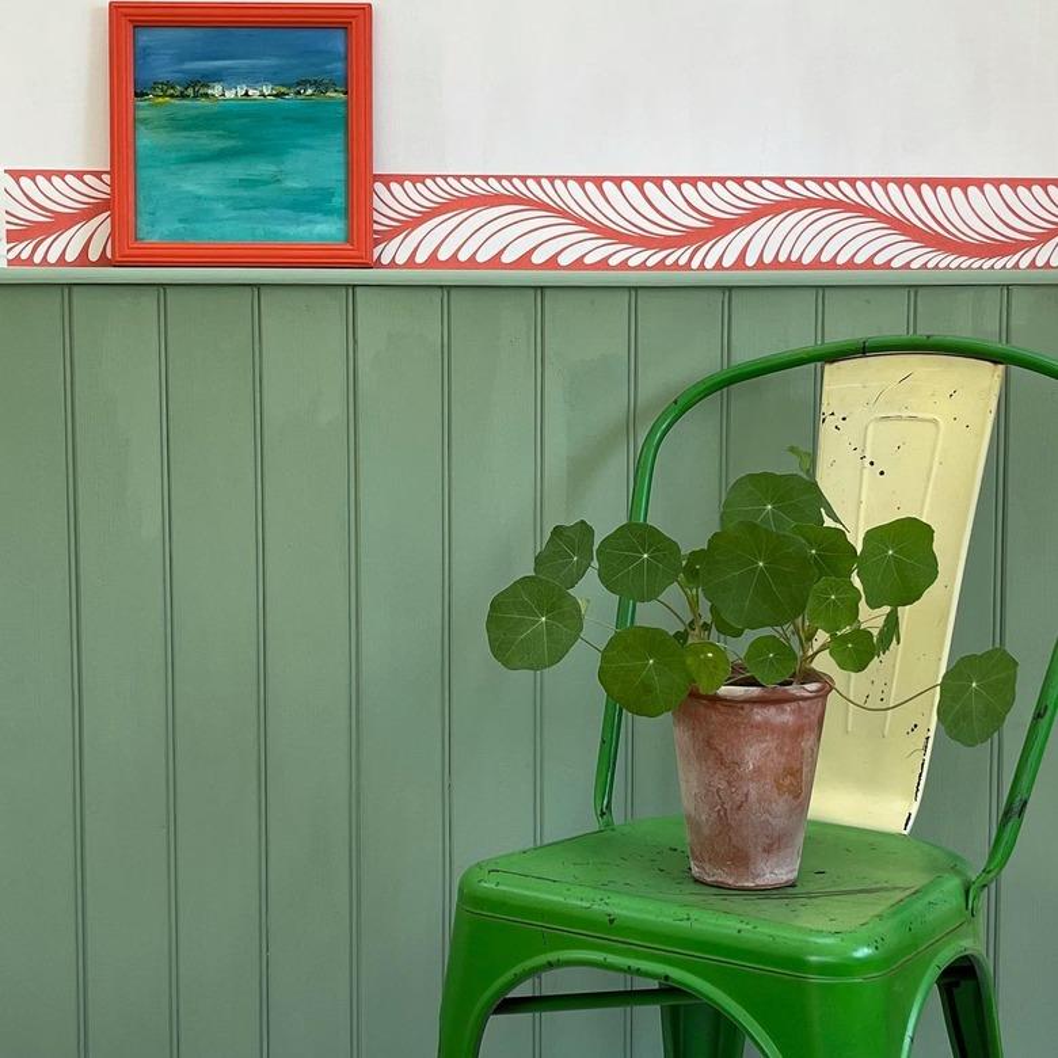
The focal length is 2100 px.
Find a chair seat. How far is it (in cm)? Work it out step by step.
Location: (765, 927)
Endpoints: (460, 886), (965, 910)
Span in pixels = √((965 - 460)² + (910 - 886)²) = 506 px
Real span ≈ 34.2 cm
Distance = focal length × real span / span in pixels = 2100 × 34.2 / 506 = 141.9 cm
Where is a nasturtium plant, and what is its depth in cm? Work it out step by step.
Location: (746, 606)
Endpoints: (498, 594), (1015, 663)
Span in pixels = √((1015 - 498)² + (663 - 594)²) = 522 px
Real span ≈ 35.4 cm
Distance = focal length × real span / span in pixels = 2100 × 35.4 / 522 = 142.4 cm
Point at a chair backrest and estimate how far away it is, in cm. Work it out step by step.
Location: (871, 484)
Endpoints: (875, 826), (920, 354)
Span in pixels = √((920 - 875)² + (826 - 354)²) = 474 px
Real span ≈ 36.9 cm
Distance = focal length × real span / span in pixels = 2100 × 36.9 / 474 = 163.5 cm
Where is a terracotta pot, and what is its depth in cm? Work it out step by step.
Location: (749, 780)
Endpoints: (735, 886), (760, 688)
Span in pixels = √((760 - 735)² + (886 - 688)²) = 200 px
Real span ≈ 13.6 cm
Distance = focal length × real span / span in pixels = 2100 × 13.6 / 200 = 142.8 cm
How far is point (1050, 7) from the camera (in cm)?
178.0
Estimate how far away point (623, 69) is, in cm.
176.7
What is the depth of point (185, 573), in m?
1.75
